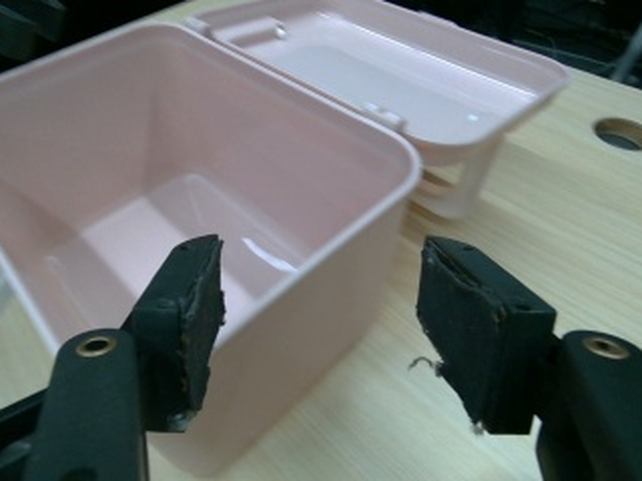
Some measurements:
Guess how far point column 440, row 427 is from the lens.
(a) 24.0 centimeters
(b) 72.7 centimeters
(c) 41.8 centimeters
(a) 24.0 centimeters
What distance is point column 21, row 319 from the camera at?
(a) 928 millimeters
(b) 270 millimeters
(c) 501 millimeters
(b) 270 millimeters
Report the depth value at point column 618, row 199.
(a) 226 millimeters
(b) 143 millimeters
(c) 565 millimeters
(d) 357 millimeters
(d) 357 millimeters
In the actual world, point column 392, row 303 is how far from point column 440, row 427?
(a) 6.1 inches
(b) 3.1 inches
(b) 3.1 inches
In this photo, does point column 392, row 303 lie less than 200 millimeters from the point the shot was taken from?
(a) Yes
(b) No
(b) No
